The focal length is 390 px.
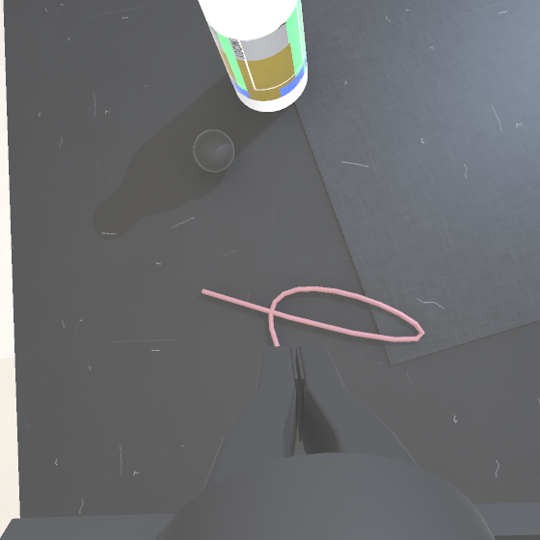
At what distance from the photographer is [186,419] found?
0.279m

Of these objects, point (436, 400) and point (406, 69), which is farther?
point (406, 69)

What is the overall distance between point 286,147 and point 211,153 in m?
0.060

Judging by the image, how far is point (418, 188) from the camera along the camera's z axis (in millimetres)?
275

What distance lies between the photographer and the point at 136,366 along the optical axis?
11.46 inches

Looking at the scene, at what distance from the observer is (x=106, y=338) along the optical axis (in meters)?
0.298

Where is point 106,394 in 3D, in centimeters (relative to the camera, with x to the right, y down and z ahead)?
(-12.3, 9.4, 29.2)

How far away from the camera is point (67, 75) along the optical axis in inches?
13.34

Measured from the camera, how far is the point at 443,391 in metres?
0.255

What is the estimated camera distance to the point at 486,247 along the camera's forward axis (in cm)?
26.2

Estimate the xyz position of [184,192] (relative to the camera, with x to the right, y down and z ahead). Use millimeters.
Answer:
(-67, -61, 305)

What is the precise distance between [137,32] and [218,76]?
3.48 inches

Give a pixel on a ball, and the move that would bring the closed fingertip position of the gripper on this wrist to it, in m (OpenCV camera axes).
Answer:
(213, 150), offset (-0.048, -0.119, 0.148)

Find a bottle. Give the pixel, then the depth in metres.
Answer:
(260, 49), 0.234 metres

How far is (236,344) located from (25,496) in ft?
0.645

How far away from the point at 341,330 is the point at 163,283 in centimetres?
13.8

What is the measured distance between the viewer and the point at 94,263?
0.309 m

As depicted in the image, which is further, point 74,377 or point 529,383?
point 74,377
